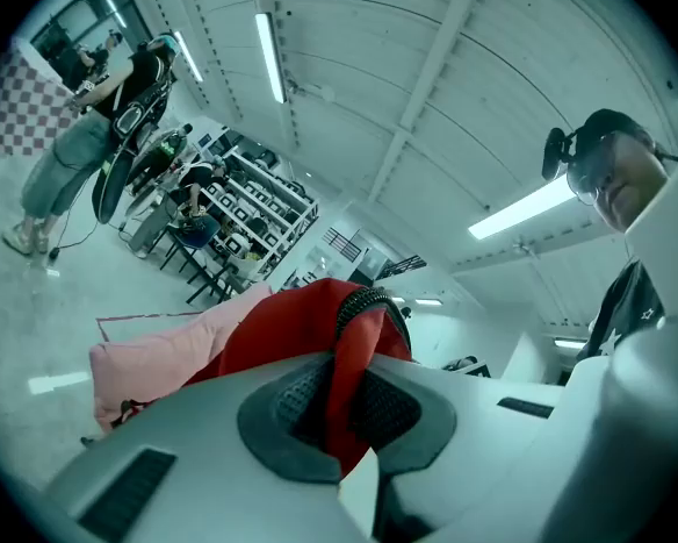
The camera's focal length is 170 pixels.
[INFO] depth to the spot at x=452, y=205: 2.14 m
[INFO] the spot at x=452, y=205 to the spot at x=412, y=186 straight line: 0.64 m
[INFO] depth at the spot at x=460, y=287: 3.23 m
